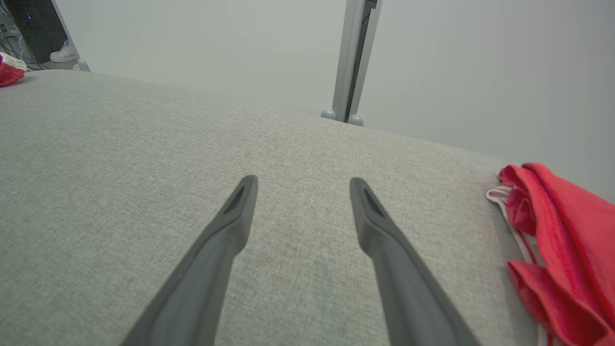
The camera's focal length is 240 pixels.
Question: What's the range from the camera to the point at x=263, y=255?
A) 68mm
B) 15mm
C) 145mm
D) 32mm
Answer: C) 145mm

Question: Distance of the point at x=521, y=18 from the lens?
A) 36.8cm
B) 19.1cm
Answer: A) 36.8cm

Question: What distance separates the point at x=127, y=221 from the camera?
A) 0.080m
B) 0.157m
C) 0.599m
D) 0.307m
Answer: B) 0.157m

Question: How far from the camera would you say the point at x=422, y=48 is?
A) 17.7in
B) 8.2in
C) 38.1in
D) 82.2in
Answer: A) 17.7in

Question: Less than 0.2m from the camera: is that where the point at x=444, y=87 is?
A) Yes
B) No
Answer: B) No

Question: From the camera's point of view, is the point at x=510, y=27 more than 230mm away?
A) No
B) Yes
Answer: B) Yes

